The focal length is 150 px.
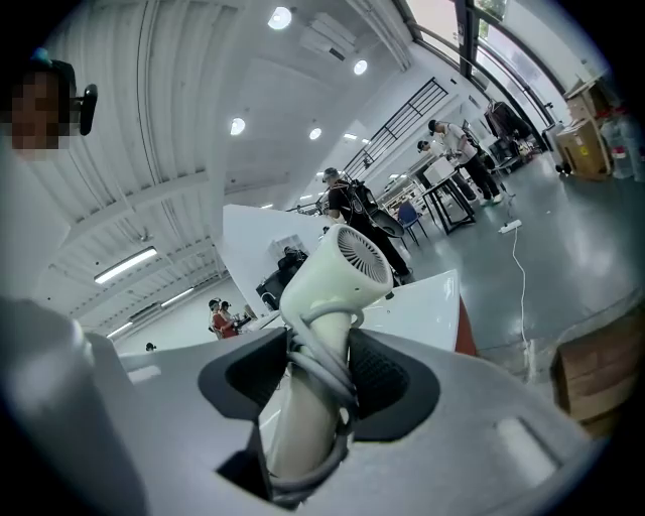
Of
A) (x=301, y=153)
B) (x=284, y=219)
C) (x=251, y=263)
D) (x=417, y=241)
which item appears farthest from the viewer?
(x=301, y=153)

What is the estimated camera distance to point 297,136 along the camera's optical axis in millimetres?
5310

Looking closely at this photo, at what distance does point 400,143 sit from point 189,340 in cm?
893.0

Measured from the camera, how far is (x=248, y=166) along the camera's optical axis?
17.893 feet

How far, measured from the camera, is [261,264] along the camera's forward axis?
3.45 m

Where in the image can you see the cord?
[325, 376]

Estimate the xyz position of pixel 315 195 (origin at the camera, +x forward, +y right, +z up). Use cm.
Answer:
(929.6, -24.5, 376.1)

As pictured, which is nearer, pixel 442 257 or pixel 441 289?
pixel 441 289

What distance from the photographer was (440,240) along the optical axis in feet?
6.26

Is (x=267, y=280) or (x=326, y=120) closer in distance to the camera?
(x=267, y=280)

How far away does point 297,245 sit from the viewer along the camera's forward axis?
14.307 ft

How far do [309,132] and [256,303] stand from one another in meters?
6.60

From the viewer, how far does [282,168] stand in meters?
6.73

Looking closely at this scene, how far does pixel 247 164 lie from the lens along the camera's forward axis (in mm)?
5321

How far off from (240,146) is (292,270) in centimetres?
502.0

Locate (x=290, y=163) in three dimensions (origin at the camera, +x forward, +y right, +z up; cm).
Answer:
(662.7, -139.5, 434.8)

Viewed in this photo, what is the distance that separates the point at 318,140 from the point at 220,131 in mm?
6314

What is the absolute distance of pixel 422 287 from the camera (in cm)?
51.5
